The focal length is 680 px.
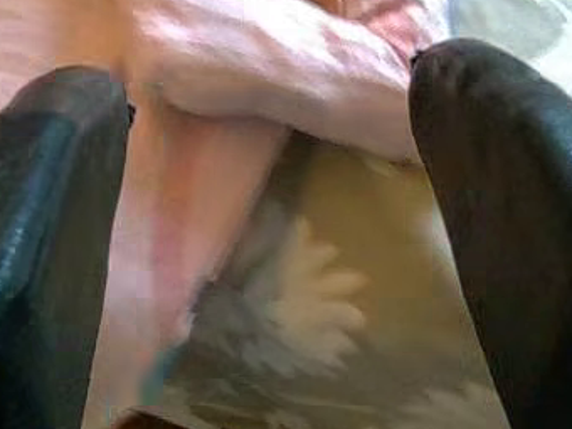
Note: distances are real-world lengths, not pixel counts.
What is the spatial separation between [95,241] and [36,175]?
1.7 cm

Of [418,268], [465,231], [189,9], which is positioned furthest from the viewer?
[418,268]

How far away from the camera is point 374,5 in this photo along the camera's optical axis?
0.212 meters

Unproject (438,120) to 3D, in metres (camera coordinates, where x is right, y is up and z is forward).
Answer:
(0.022, 0.013, 0.095)

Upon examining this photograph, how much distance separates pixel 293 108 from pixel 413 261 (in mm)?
71

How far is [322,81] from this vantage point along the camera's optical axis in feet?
0.662

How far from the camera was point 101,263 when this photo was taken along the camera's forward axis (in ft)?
0.274

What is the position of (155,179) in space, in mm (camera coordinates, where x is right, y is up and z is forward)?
(-41, 11, 209)

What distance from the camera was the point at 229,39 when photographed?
0.195 m

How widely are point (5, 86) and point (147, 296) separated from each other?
8.5 centimetres

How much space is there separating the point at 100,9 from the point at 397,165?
115 mm

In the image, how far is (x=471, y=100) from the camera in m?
0.080

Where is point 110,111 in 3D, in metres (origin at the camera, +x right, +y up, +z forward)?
(-0.023, 0.013, 0.085)

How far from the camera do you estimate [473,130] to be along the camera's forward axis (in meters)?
0.081

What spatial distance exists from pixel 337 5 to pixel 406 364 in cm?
13.2

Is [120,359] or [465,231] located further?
[120,359]

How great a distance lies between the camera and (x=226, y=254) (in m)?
0.223

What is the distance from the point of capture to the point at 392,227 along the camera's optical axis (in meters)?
0.236

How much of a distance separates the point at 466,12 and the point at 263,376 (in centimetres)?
17.6

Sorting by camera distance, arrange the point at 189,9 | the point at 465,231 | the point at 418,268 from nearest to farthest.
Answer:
1. the point at 465,231
2. the point at 189,9
3. the point at 418,268

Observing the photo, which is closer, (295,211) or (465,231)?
(465,231)

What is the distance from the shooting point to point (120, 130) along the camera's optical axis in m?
0.093
